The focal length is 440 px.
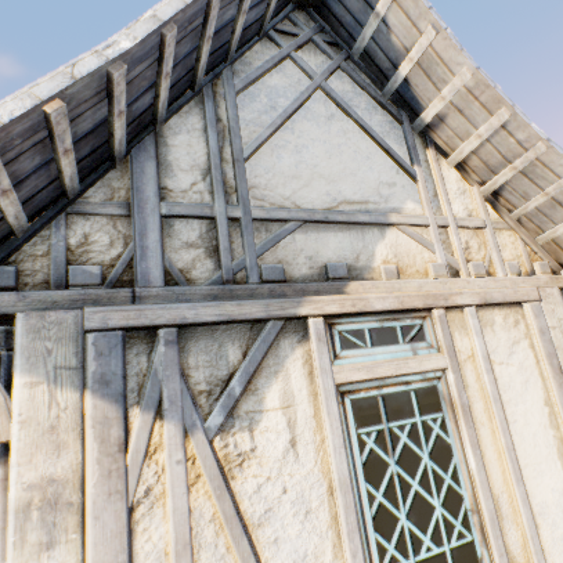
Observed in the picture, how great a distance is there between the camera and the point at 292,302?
9.22 feet

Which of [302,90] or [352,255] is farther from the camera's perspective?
[302,90]

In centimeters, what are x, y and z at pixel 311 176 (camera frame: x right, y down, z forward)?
(25, -81, 340)

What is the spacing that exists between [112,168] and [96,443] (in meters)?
1.63

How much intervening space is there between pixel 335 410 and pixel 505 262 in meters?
2.17

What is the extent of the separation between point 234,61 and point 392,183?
1.57 m

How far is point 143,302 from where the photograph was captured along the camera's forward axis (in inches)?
104

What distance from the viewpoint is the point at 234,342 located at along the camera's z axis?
8.74ft

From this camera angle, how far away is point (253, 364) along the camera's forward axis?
2623mm

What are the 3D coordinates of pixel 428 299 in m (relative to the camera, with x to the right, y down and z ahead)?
(1.09, 0.13, 3.15)

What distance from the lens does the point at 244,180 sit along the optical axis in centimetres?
315

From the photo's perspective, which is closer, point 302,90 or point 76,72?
point 76,72

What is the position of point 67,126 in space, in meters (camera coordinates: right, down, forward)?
(-0.97, -0.72, 2.18)

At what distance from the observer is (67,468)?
7.29 ft

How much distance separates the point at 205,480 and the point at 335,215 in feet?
6.45

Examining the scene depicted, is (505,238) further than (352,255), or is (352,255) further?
(505,238)

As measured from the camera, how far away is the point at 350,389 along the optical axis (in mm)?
2784

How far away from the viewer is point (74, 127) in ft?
7.60

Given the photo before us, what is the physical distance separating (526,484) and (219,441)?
2187mm

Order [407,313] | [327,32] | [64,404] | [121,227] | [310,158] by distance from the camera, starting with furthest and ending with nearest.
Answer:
[327,32] > [310,158] > [407,313] > [121,227] > [64,404]

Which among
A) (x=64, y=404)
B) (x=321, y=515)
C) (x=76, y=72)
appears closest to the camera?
(x=76, y=72)

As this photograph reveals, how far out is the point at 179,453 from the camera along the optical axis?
2.34m

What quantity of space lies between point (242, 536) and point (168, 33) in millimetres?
2619
